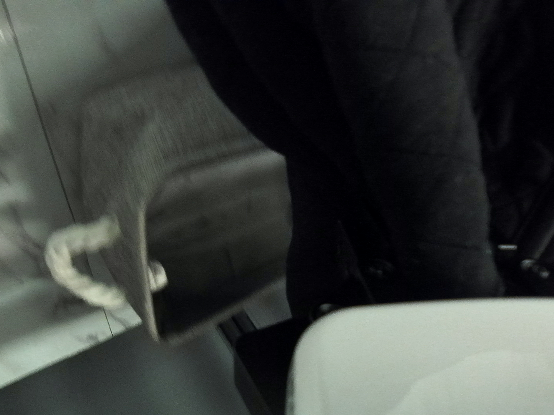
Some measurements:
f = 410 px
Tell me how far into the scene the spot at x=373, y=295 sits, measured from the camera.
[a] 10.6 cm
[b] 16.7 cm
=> a
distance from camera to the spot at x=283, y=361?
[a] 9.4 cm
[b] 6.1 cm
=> a
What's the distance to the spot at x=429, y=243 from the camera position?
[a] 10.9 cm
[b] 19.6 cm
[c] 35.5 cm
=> a
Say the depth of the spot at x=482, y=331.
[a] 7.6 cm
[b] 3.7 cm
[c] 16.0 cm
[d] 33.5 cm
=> a
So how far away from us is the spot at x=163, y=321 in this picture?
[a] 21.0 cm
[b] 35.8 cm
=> b
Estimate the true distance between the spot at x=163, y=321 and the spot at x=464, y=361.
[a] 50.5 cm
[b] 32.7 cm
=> b
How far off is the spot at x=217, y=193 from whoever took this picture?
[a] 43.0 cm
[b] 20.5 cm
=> a
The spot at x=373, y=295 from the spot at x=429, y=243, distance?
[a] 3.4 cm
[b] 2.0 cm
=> b
